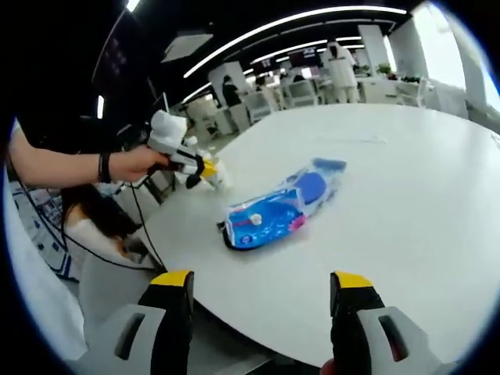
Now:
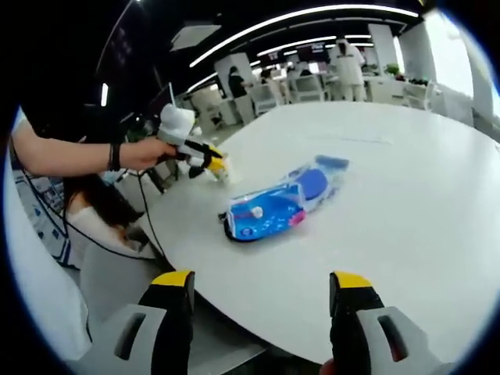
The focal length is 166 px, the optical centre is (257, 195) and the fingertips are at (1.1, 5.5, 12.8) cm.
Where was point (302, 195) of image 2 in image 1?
[301, 199]
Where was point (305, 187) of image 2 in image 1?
[304, 190]
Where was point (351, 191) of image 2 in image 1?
[349, 192]
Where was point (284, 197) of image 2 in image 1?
[283, 202]
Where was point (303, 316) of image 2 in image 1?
[304, 320]
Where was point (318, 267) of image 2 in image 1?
[318, 271]
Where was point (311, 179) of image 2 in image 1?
[309, 182]
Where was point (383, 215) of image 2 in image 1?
[383, 214]
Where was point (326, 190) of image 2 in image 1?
[325, 192]
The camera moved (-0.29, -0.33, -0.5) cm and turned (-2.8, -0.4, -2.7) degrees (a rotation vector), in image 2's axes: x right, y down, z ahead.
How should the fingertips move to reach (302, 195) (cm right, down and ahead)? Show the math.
Same point in image 1: (301, 199)
Lens distortion: small
Corrected for the turn = (301, 199) rotated by (2.8, 0.4, 2.7) degrees = (302, 193)
Parallax in y = 193 - 195 = -2 px, too small to triangulate
Estimated depth ~ 28.3 cm
Right of the camera ~ 7.9 cm
Down from the camera ~ 0.1 cm
Offset = (right, down, depth) - fingertips = (7.9, 0.1, 28.3) - (1.1, 5.5, 12.8) = (6.8, -5.4, 15.5) cm
If I closed now, would that point be between the fingertips? no
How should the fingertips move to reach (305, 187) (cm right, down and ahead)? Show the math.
Same point in image 1: (304, 190)
Lens distortion: small
Corrected for the turn = (304, 190) rotated by (2.8, 0.4, 2.7) degrees = (306, 184)
Parallax in y = 184 - 187 = -3 px, too small to triangulate
Estimated depth ~ 34.4 cm
Right of the camera ~ 10.3 cm
Down from the camera ~ -1.7 cm
Offset = (right, down, depth) - fingertips = (10.3, -1.7, 34.4) - (1.1, 5.5, 12.8) = (9.2, -7.2, 21.6) cm
If I closed now, would that point be between the fingertips? no
